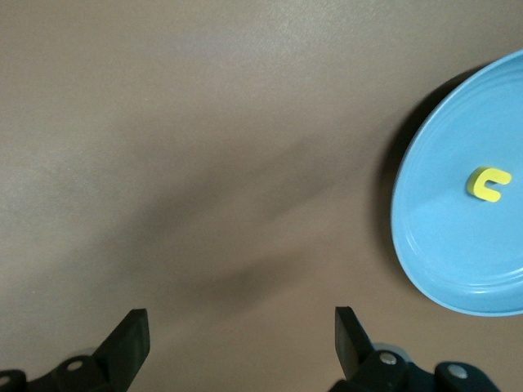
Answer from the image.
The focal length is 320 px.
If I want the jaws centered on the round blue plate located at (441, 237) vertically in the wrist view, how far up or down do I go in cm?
Up: 1.9 cm
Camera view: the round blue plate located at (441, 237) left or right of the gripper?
Right
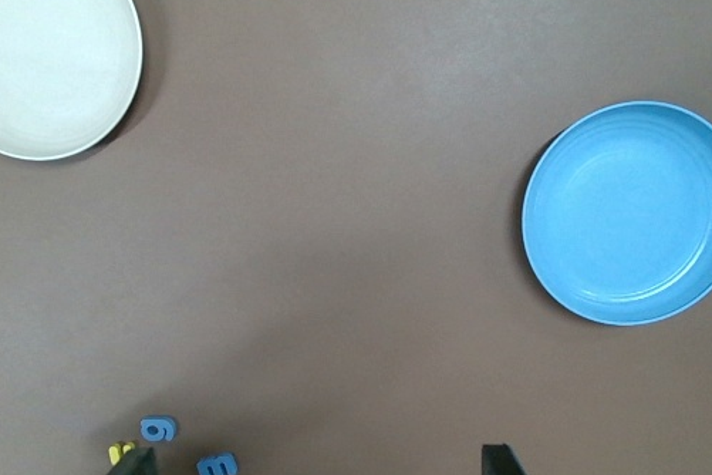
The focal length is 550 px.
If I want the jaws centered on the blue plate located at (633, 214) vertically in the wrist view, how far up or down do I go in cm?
Up: 5.7 cm
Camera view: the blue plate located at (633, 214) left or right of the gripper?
Right
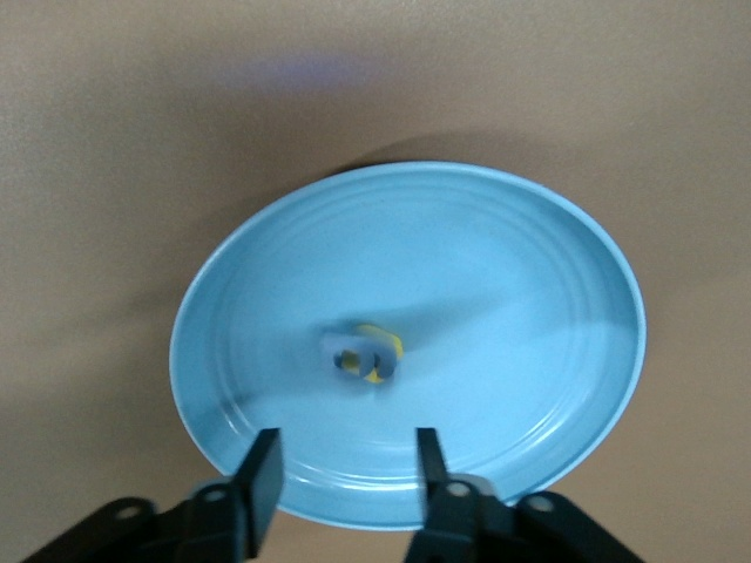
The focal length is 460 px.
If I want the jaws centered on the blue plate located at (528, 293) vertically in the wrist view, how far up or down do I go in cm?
Up: 5.1 cm
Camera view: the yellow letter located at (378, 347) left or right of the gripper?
Right
